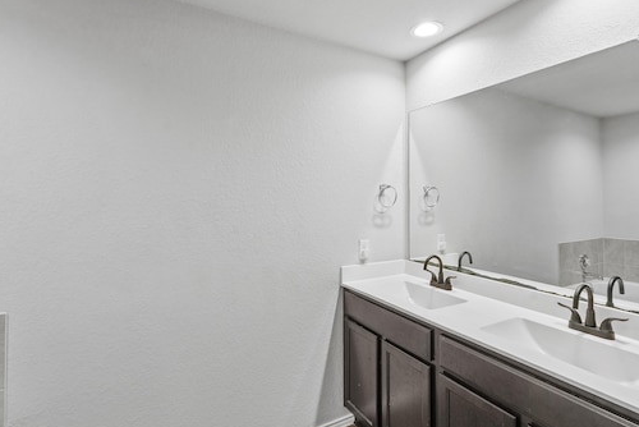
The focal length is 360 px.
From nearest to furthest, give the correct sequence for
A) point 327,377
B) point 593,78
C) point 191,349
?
1. point 593,78
2. point 191,349
3. point 327,377

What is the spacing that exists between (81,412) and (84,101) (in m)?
1.43

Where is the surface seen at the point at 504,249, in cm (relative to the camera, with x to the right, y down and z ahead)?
(106, 21, 203)

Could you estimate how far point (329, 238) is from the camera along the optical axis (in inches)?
92.8

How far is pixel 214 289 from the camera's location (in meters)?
2.02

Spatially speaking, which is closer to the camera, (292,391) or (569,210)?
(569,210)

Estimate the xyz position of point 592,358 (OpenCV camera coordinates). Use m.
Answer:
(1.10, 0.58, 1.44)

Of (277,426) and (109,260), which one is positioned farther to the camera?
(277,426)

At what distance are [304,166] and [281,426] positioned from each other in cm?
158

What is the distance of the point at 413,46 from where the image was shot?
235cm

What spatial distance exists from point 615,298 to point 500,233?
64cm

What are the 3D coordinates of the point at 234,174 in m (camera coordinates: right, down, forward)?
(-0.48, -0.23, 2.05)

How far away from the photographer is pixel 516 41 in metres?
1.83

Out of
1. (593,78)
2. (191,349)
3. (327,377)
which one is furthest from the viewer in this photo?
(327,377)

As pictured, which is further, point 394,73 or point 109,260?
point 394,73

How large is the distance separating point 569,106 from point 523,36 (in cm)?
45

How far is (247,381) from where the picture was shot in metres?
2.13

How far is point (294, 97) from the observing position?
7.22 ft

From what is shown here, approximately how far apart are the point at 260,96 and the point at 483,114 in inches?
52.6

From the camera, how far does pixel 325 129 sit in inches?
90.8

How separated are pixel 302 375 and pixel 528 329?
1.33 metres

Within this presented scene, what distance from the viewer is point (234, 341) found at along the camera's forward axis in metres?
2.08

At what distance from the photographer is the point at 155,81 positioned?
1.83m
